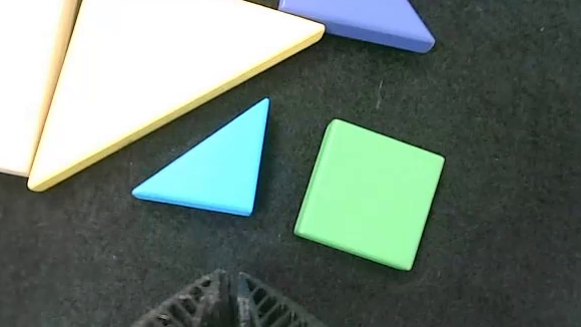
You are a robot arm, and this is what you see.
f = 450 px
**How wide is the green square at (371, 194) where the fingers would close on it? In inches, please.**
1.4 inches.

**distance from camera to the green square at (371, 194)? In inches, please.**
5.1 inches.

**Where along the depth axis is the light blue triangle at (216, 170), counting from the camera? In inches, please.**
5.1 inches.

